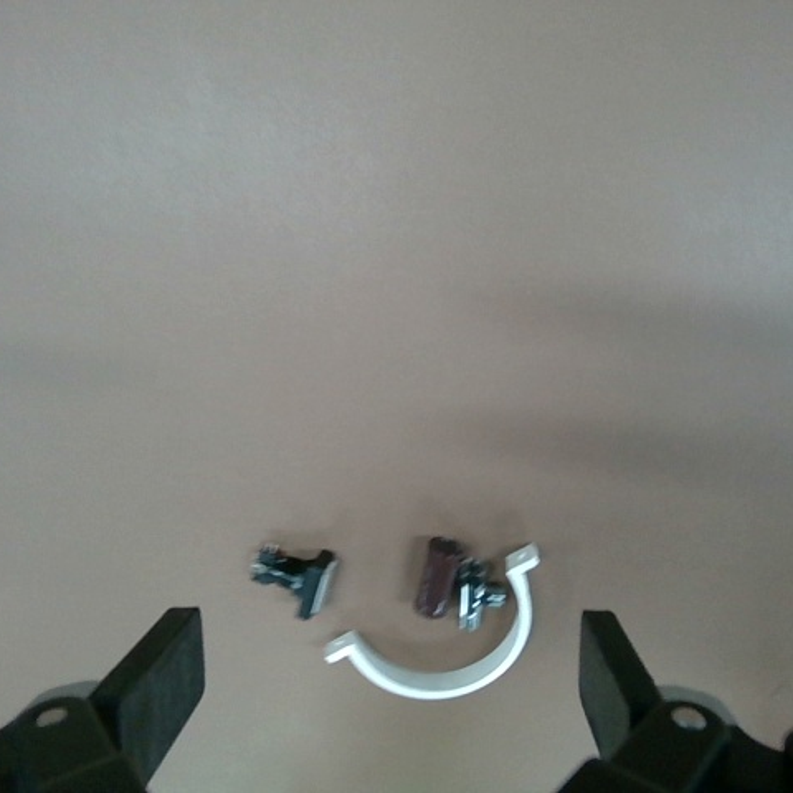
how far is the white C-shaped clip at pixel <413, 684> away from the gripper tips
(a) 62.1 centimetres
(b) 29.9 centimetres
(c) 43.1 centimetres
c
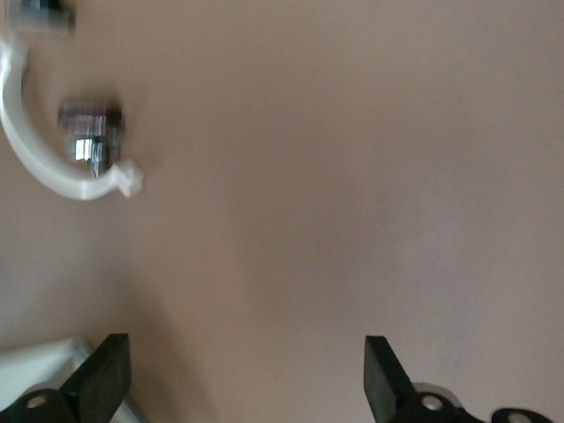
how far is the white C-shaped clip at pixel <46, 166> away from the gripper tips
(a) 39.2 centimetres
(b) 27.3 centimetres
a
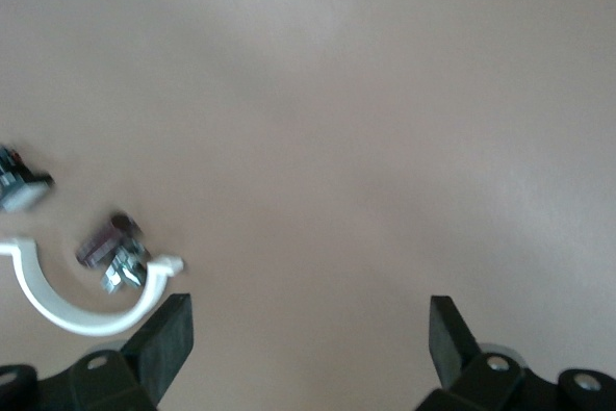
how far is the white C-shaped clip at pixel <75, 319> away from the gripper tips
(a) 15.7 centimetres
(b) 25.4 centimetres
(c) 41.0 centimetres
c
